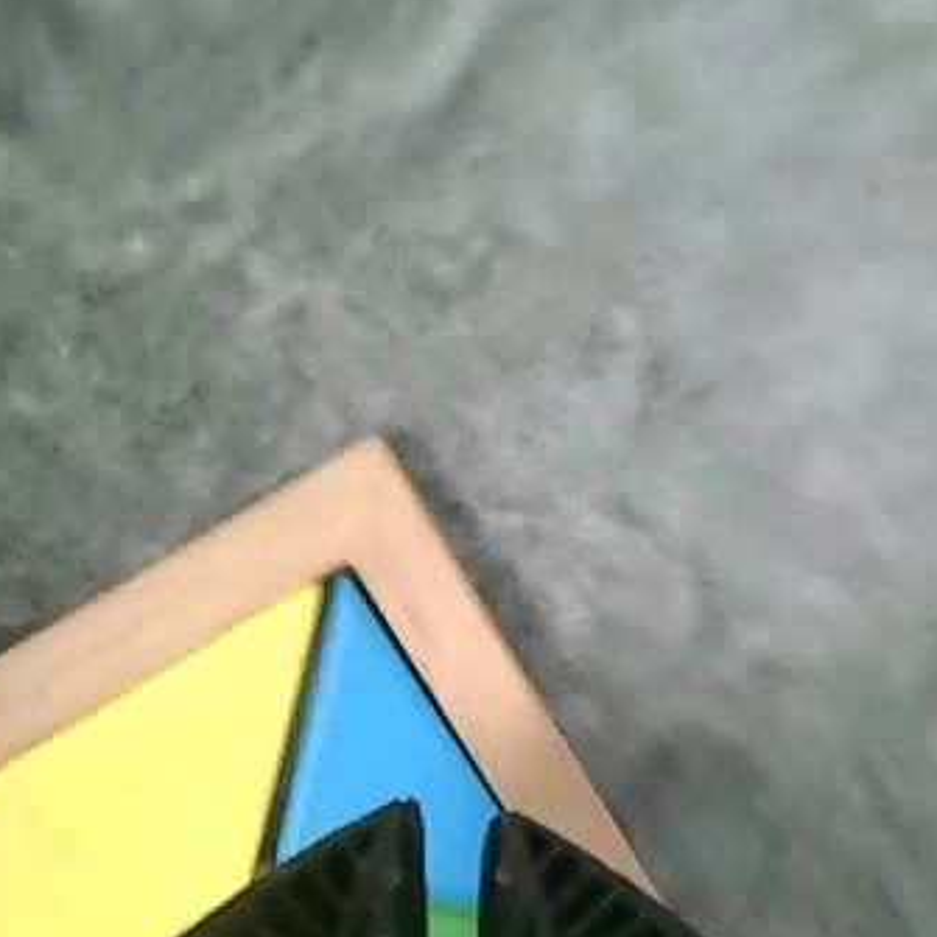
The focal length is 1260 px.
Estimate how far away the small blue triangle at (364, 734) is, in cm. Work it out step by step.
True size: about 2.0 cm
Endpoints: (302, 721), (469, 758)
Size in the image = sqrt((469 - 302)^2 + (758 - 721)^2) = 171 px
Distance = focal length * true size / size in the image = 1260 * 2.0 / 171 = 14.7 cm
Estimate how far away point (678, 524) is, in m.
0.150
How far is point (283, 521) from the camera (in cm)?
13.9
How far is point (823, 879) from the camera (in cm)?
16.2
